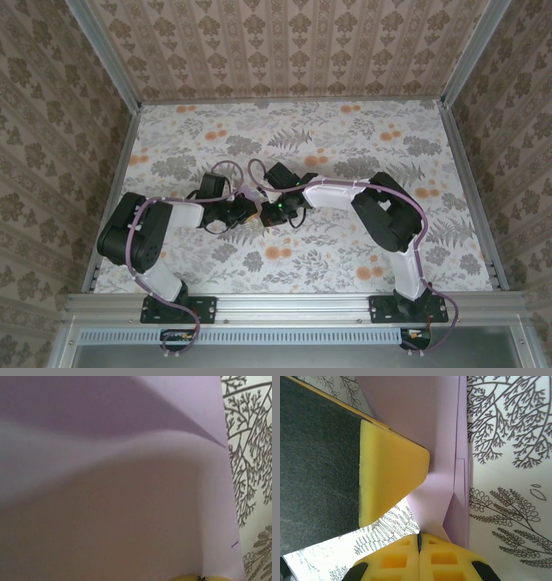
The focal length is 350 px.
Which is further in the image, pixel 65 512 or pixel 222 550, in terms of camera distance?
pixel 222 550

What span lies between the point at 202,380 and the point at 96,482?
32 millimetres

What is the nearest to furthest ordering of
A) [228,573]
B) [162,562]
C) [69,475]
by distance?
[69,475] → [162,562] → [228,573]

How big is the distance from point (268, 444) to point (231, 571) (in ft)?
0.133

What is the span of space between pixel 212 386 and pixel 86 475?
0.117ft

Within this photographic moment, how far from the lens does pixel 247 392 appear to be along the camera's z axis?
87 millimetres

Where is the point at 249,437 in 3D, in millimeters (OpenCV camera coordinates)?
(32, -11, 94)

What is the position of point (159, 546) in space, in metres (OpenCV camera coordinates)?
(0.006, 0.015, 0.082)

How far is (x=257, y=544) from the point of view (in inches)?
4.57

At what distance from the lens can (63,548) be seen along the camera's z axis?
0.215 feet

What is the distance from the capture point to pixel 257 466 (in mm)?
101

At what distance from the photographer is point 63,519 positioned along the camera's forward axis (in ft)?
0.210

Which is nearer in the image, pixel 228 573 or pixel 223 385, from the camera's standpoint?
pixel 223 385

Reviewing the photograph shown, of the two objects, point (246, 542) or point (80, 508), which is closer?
point (80, 508)

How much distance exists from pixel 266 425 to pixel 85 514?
0.060 meters

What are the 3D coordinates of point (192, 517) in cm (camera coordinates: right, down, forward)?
(1.4, 1.0, 8.7)

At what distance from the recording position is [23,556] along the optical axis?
0.200 feet

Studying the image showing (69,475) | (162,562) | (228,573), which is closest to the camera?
(69,475)

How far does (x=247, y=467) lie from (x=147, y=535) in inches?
1.53

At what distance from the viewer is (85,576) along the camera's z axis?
70 millimetres

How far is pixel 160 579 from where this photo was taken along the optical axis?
85 mm

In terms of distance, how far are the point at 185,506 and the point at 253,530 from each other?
39 mm

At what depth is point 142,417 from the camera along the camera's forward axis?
0.068m
